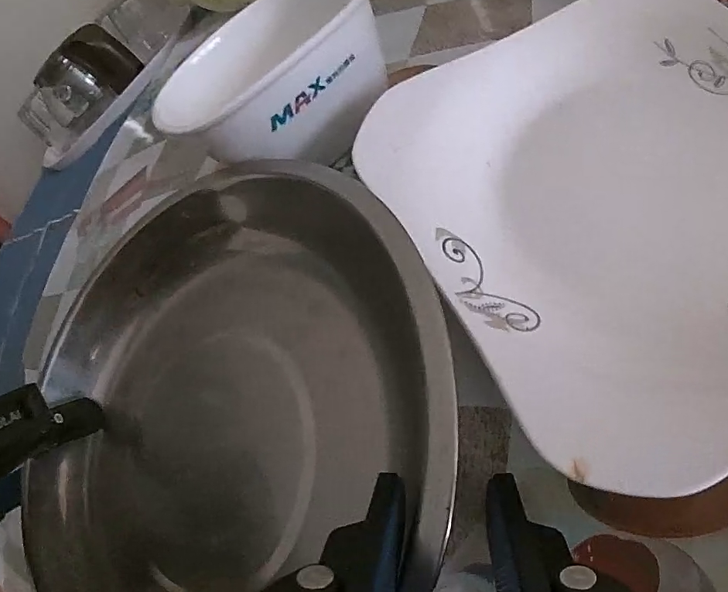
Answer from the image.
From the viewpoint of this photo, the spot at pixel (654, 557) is 4in away.
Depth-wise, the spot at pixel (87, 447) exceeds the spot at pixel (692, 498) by 5in.
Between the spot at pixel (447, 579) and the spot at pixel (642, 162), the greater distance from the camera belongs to the spot at pixel (642, 162).
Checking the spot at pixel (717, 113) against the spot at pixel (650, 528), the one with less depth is the spot at pixel (650, 528).
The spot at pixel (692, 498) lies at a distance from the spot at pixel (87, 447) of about 10in.
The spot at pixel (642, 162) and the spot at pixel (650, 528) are 5in apart.
